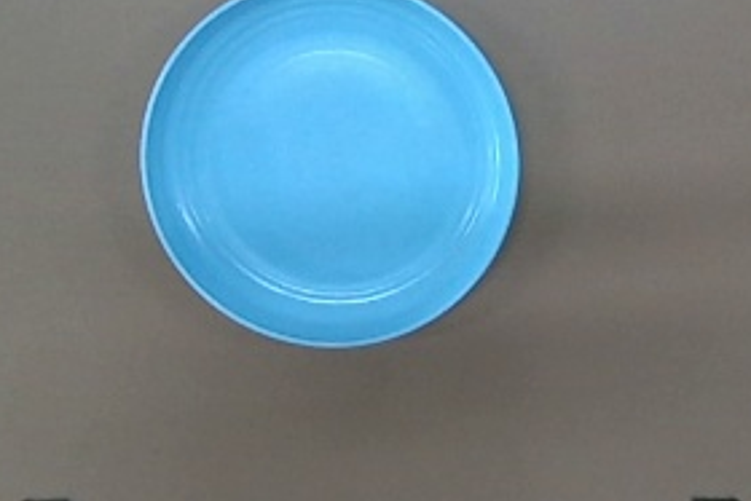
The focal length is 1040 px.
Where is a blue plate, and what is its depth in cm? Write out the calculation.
Pixel: (331, 151)
Endpoints: (143, 162), (516, 162)
Span in the image = 516 − 143 = 373 px
Real span ≈ 19.5 cm
Depth = focal length × real span / span in the image = 1040 × 19.5 / 373 = 54.4 cm
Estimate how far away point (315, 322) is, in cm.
56.3
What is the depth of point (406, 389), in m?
0.585
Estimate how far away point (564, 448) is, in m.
0.589
